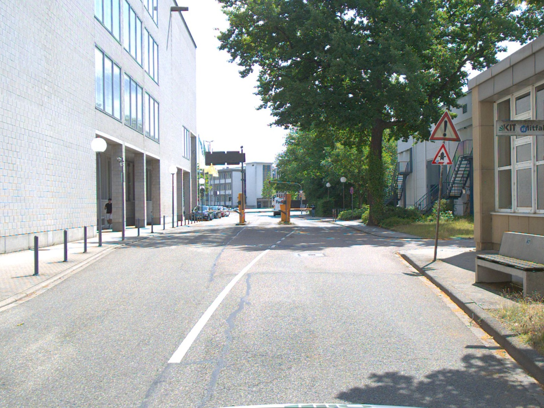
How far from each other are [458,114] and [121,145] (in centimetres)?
2364

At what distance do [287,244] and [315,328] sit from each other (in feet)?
46.5

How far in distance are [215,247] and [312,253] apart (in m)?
4.49

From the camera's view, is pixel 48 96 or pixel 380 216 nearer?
pixel 48 96

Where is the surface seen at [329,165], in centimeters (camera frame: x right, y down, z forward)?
(686, -434, 6452)

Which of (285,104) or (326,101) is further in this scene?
(285,104)

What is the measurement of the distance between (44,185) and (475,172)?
15092mm

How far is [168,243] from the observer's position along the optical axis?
2314cm

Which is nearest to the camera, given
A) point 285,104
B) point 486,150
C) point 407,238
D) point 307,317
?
point 307,317

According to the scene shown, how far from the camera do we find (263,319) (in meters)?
7.26

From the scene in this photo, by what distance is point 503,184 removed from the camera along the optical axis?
15.6 metres

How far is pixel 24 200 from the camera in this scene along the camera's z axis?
18943 millimetres

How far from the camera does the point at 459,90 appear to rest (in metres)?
32.7

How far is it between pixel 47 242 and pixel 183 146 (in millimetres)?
33911

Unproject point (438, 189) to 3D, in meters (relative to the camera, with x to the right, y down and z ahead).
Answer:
(13.62, -1.09, 44.35)

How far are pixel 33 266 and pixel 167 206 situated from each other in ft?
101

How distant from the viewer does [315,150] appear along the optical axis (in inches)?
2852

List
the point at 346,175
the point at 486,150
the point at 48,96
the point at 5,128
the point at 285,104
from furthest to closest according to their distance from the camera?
the point at 346,175 → the point at 285,104 → the point at 48,96 → the point at 5,128 → the point at 486,150

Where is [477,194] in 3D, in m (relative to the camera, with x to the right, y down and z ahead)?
(6.22, -0.28, 16.33)

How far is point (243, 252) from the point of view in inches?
688

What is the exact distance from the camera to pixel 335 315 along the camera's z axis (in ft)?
24.3

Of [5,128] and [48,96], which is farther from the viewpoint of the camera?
[48,96]

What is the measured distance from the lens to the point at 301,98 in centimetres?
2864
